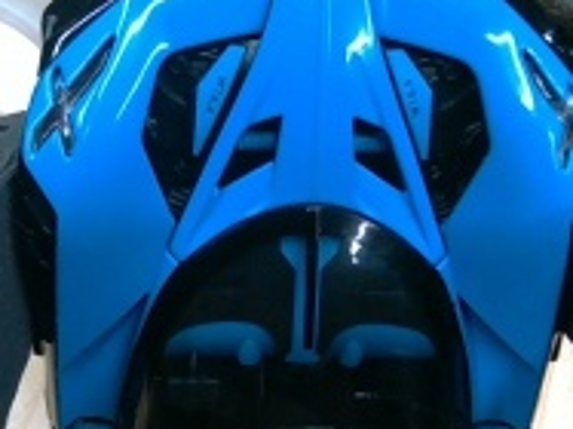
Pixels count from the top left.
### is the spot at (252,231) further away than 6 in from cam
No

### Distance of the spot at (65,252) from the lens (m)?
0.076 m

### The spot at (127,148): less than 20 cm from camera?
Yes

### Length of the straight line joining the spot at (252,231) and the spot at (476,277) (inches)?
1.1 in

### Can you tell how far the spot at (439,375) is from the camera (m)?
0.081 m

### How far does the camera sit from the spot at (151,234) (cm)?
7.5 cm

